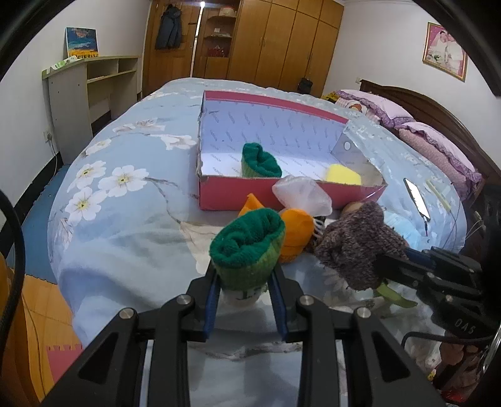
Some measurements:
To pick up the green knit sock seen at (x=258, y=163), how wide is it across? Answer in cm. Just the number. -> 4
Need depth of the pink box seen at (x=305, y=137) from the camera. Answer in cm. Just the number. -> 34
